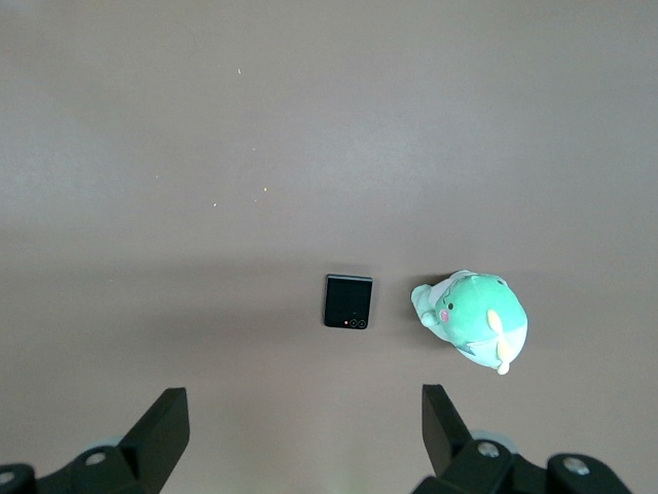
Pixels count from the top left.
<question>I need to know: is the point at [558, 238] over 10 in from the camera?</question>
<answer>Yep</answer>
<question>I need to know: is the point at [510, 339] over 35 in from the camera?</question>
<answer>Nope</answer>
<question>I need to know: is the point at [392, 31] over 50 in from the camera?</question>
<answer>Nope</answer>
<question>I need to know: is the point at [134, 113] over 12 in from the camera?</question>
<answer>Yep</answer>
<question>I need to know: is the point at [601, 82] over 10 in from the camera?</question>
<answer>Yep</answer>
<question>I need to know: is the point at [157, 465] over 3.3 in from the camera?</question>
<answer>Yep</answer>
